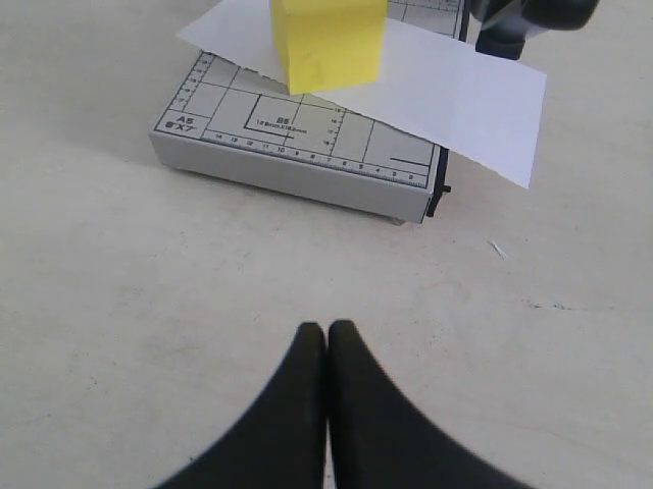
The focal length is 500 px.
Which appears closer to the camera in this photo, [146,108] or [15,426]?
[15,426]

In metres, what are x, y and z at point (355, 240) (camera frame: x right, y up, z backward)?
(0.020, -0.012, -0.321)

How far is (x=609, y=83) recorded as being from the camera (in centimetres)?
41.4

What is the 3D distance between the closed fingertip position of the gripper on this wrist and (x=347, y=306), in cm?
17.5

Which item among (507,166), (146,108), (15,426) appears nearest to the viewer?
(15,426)

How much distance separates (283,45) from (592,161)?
23.3cm

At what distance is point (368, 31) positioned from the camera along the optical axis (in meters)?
0.313

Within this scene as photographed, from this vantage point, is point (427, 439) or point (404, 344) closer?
point (427, 439)

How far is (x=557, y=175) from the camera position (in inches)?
14.00

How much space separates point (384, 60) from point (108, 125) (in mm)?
208

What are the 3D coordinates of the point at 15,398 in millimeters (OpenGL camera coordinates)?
(-158, -90, -260)

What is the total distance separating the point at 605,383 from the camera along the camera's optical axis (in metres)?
0.272

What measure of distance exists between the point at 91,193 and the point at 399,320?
0.218m

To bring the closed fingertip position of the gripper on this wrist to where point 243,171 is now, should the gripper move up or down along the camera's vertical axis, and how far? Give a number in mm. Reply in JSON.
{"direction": "up", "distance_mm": 67}

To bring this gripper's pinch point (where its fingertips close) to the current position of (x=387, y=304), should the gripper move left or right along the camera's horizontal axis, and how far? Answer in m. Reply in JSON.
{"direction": "right", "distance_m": 0.035}

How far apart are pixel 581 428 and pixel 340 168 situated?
18.9 cm

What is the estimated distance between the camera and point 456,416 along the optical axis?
26.0 cm

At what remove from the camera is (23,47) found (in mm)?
426

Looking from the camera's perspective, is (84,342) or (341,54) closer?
(84,342)

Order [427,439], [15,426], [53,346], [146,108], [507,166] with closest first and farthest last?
1. [427,439]
2. [15,426]
3. [53,346]
4. [507,166]
5. [146,108]

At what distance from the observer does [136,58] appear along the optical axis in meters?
0.421

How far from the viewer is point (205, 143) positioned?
314 mm

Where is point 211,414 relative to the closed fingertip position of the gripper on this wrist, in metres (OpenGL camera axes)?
(-0.059, -0.064, -0.138)

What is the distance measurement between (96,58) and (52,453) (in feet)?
1.014

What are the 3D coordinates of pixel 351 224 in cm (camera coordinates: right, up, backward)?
(1.8, -0.1, -32.8)

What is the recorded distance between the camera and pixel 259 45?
37.0cm
